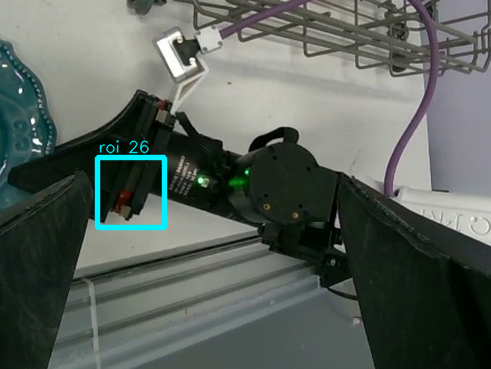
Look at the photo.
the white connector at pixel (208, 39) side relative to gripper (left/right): left
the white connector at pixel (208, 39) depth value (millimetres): 349
